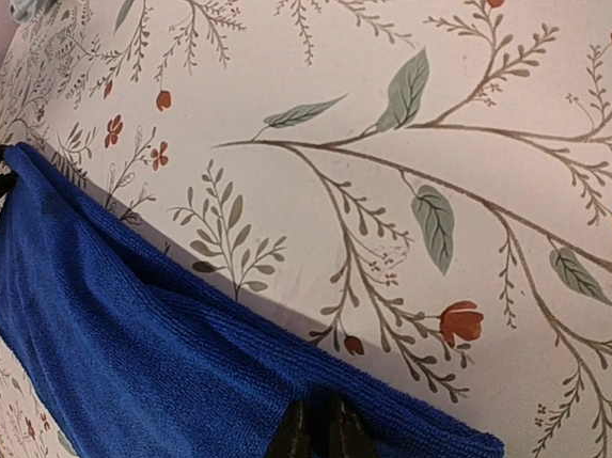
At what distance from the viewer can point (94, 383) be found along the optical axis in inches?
5.43

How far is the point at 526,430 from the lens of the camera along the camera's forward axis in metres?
0.074

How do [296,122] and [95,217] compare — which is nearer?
[296,122]

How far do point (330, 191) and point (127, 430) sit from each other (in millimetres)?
130

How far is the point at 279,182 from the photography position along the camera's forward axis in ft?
0.375

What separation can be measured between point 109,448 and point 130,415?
0.111ft

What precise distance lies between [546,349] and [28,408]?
0.328 meters

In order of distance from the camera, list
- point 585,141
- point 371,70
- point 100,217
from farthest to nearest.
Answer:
1. point 100,217
2. point 371,70
3. point 585,141

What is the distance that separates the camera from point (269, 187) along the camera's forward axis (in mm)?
116

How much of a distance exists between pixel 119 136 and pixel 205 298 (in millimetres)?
100

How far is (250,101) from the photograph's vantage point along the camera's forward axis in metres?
0.123

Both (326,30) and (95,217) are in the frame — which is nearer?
(326,30)

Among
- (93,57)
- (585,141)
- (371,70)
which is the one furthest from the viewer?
(93,57)

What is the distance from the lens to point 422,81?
0.315 ft

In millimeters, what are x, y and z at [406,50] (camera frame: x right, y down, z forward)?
(30, -54, 99)

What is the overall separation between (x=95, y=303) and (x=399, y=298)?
11.9 centimetres

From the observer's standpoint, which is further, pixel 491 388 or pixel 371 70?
pixel 371 70

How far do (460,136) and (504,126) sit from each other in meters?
0.013

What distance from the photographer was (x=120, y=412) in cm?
12.9

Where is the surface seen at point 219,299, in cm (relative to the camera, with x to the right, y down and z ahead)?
(-2.8, 2.3, 11.5)

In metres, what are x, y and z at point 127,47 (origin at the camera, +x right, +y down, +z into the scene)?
(-0.100, -0.100, 0.168)

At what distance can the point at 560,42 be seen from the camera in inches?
3.04

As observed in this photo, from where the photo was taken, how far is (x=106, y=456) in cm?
13.3
